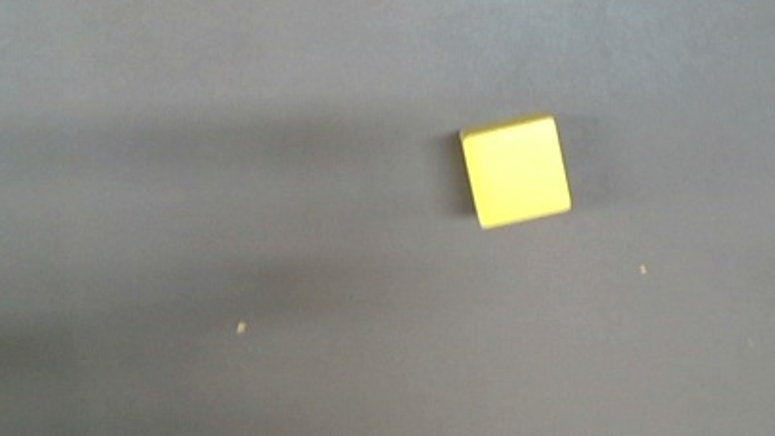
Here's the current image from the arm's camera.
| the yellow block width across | 4.8cm. |
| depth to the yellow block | 37.9cm. |
